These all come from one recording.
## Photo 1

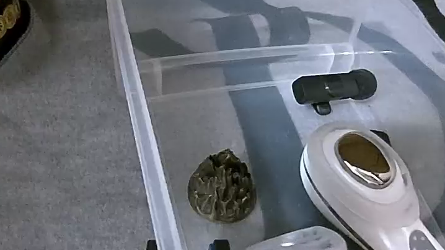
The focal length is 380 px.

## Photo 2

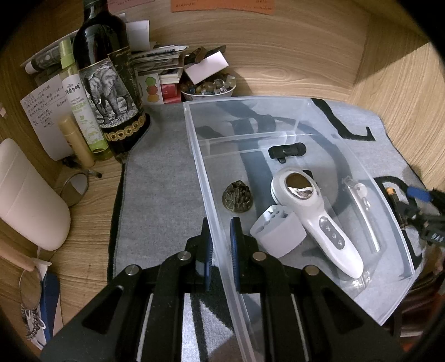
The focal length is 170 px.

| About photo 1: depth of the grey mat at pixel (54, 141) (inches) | 8 |
